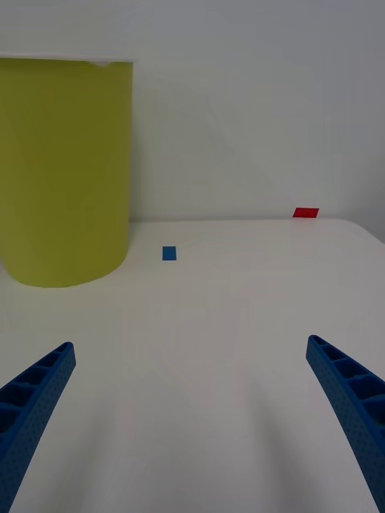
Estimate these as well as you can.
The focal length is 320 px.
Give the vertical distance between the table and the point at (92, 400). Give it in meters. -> 0.000 m
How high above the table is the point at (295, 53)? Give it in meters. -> 0.246 m
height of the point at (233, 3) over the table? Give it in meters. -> 0.294 m
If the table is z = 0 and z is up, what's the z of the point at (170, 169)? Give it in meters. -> 0.086 m
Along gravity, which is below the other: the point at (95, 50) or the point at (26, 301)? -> the point at (26, 301)
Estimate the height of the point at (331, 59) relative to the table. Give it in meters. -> 0.241 m
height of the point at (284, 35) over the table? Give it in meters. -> 0.265 m
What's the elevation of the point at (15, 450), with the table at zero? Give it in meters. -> 0.125 m
